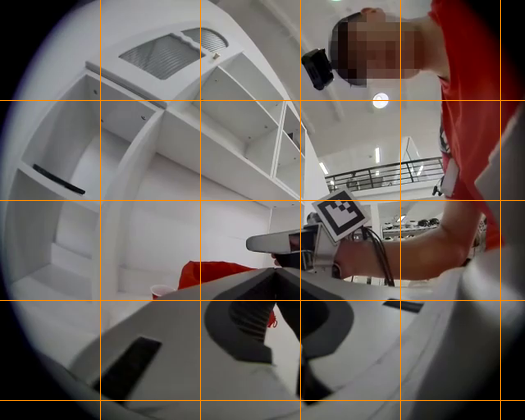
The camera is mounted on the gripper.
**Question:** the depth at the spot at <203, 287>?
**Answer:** 6.6cm

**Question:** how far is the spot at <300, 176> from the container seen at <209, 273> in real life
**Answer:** 66.0cm

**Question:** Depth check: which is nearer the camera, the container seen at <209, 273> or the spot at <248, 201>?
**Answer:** the container seen at <209, 273>

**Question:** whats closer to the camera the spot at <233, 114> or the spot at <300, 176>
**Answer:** the spot at <233, 114>

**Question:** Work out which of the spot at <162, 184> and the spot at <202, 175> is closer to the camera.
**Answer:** the spot at <162, 184>

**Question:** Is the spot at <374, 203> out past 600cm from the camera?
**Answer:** no

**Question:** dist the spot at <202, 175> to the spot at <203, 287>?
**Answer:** 51.0cm

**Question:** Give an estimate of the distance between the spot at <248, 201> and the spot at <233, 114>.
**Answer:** 44.7cm

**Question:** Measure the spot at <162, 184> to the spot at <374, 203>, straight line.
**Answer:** 412.5cm

